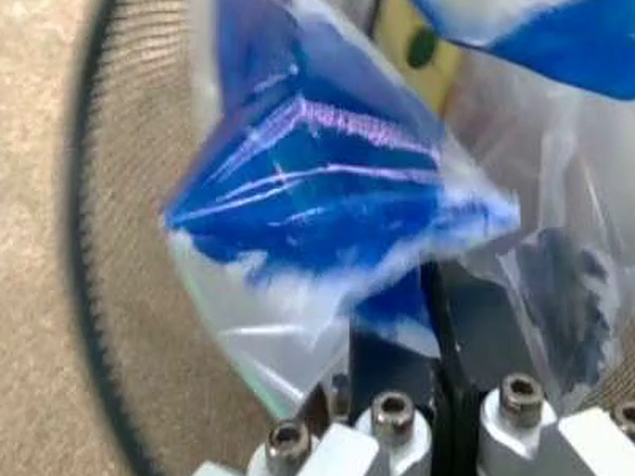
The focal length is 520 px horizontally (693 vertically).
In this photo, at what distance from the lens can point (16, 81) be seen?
2.391 feet

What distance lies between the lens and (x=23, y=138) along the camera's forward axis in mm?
668

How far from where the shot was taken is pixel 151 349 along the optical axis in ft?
1.688

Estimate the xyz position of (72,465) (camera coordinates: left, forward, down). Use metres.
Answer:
(0.211, 0.456, 0.148)

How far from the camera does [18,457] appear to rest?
460 millimetres

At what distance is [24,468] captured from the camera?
45.5 cm

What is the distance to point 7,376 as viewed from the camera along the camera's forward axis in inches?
19.66

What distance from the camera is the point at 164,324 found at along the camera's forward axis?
20.77 inches

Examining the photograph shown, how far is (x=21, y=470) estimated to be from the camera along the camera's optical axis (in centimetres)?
45.4

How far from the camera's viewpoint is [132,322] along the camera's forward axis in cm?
52.6
